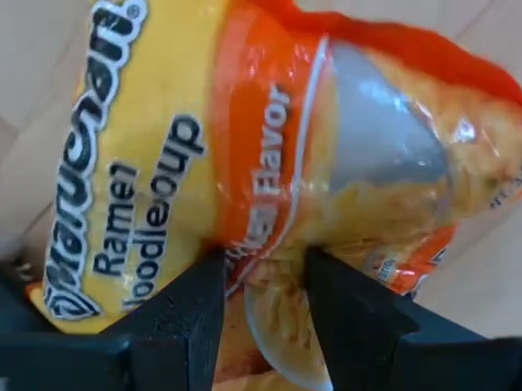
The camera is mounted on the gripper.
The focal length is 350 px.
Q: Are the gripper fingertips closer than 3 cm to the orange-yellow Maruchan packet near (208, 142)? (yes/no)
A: No
